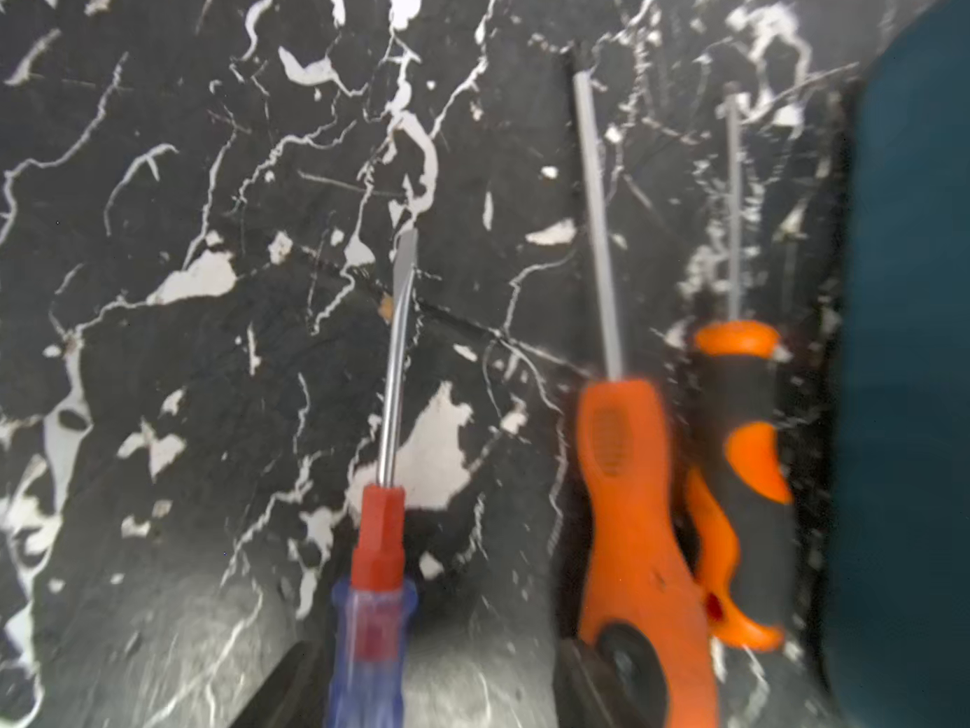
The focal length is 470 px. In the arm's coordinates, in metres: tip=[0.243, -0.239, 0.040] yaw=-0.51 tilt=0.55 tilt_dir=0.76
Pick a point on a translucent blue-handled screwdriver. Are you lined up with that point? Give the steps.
Translucent blue-handled screwdriver: pixel (377, 543)
Where the gripper would land: (424, 608)
Offset right in the image ≈ -0.013 m
Offset up in the image ≈ 0.019 m
Image right, in the arm's axes = (cos(yaw), sin(yaw)) = (cos(-0.51), sin(-0.51)) = (0.873, -0.488)
Image up, in the arm's axes = (-sin(yaw), cos(yaw)) = (0.488, 0.873)
Move = offset right × image right + offset up × image up = -0.013 × (0.873, -0.488) + 0.019 × (0.488, 0.873) = (-0.002, 0.023) m
New position = tip + move = (0.243, -0.239) + (-0.002, 0.023) = (0.241, -0.216) m
Distance to move = √((-0.002)² + 0.023²) = 0.023 m
Lined up (within 0.02 m)? 0.023 ≥ 0.02, so no
